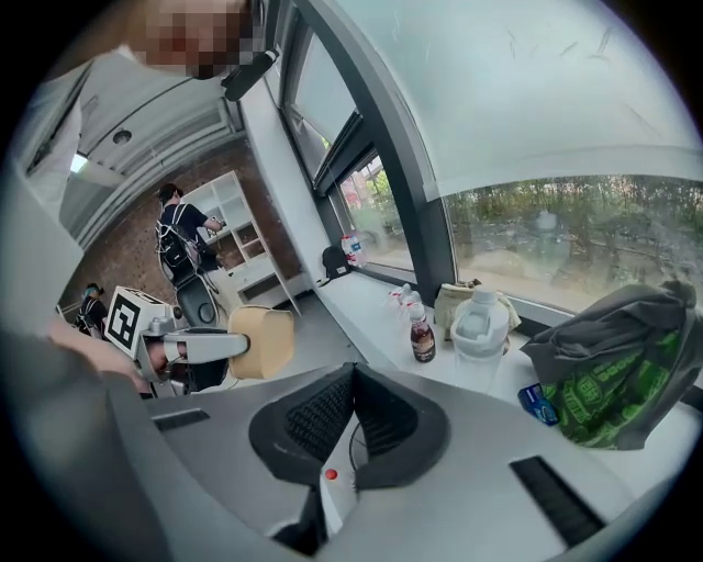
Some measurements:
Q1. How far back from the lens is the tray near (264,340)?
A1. 7.9in

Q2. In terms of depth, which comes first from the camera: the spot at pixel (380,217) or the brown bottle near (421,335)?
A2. The brown bottle near (421,335)

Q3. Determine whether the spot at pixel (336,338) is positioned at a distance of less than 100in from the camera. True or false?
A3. True

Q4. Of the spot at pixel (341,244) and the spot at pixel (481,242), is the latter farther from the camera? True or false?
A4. False

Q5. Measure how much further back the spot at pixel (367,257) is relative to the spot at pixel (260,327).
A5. 37.5in

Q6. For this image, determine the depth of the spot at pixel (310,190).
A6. 46.1in

